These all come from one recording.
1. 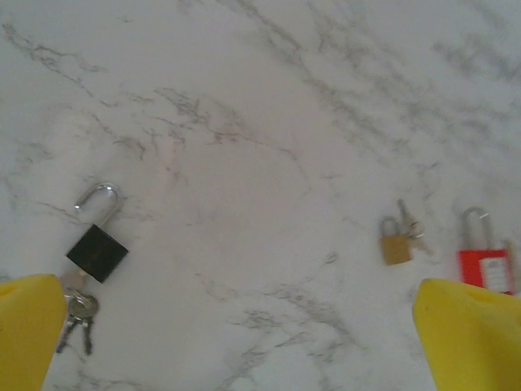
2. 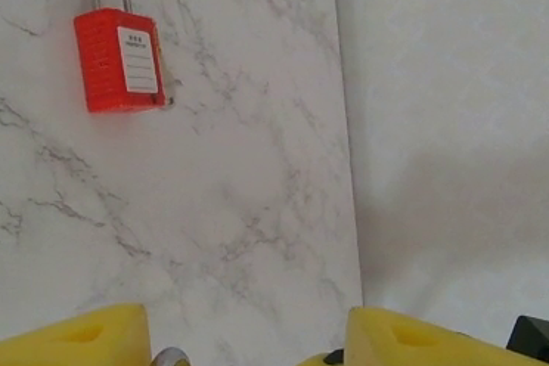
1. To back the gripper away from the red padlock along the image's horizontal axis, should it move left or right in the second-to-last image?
left
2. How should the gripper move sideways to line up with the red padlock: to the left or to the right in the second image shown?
left
